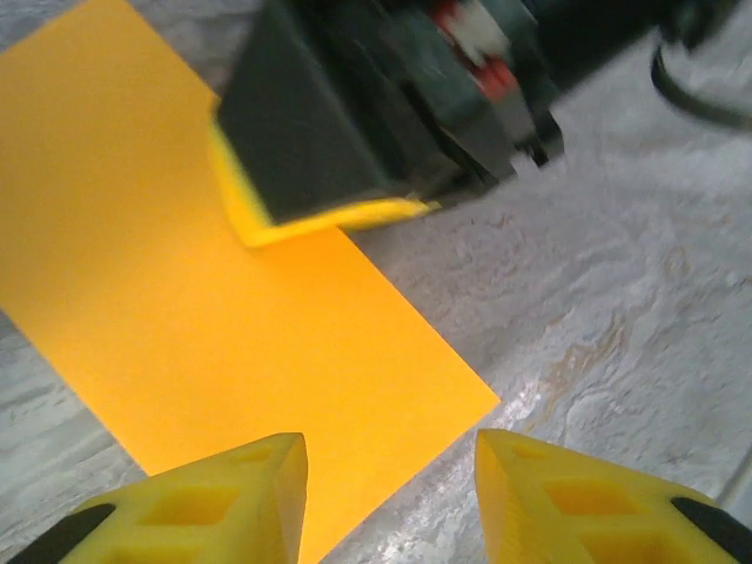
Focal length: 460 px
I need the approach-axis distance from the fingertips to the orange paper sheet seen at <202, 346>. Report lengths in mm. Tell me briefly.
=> Looks like 56 mm.
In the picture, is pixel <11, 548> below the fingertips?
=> Yes.
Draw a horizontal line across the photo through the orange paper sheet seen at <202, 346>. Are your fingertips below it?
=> Yes.
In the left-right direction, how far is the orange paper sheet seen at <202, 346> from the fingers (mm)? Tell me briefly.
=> Roughly 60 mm to the left for the orange paper sheet seen at <202, 346>.
